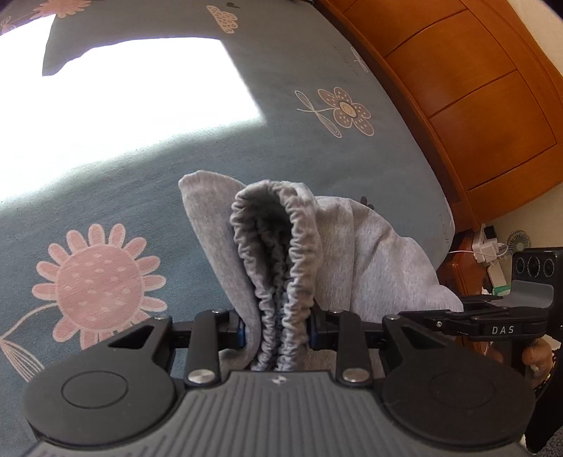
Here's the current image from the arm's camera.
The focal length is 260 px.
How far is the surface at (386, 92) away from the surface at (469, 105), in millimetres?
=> I'd say 292mm.
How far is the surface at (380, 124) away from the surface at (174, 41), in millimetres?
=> I'd say 511mm.
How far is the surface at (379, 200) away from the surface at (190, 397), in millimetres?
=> I'd say 486mm.
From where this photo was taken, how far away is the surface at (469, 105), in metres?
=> About 0.560m from the camera.
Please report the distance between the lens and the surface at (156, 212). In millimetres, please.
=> That's 262mm.
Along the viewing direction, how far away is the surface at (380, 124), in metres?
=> Around 0.588m.
